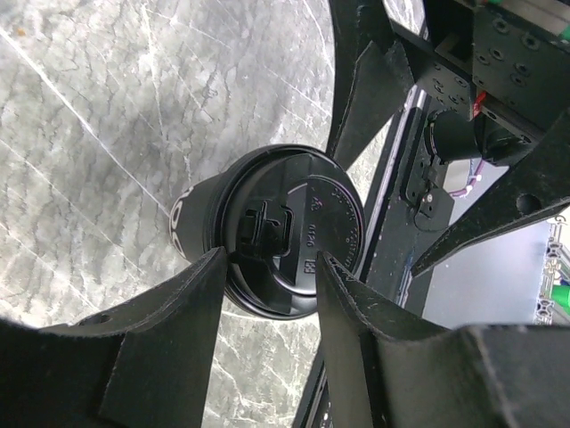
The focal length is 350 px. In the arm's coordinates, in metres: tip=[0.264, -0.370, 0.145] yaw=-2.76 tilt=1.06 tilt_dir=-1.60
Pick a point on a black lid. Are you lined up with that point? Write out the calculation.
Black lid: at (294, 207)
Spot straight below the gripper: (259, 256)
Error right in the picture ≈ 0.018 m
Error up in the picture ≈ 0.023 m
Picture right, in the arm's axes = (cos(yaw), sin(yaw)) = (cos(-2.76), sin(-2.76)) = (-0.928, -0.372)
Picture up, in the arm's axes = (-sin(yaw), cos(yaw)) = (0.372, -0.928)
Move = error right * picture right + error up * picture up = 0.018 * (-0.928, -0.372) + 0.023 * (0.372, -0.928) = (-0.008, -0.028) m
Target = tip + move = (0.264, -0.370) + (-0.008, -0.028) = (0.256, -0.398) m
Distance to move = sqrt((-0.008)^2 + (-0.028)^2) = 0.029 m
Lined up (within 0.02 m)? 0.029 >= 0.02, so no
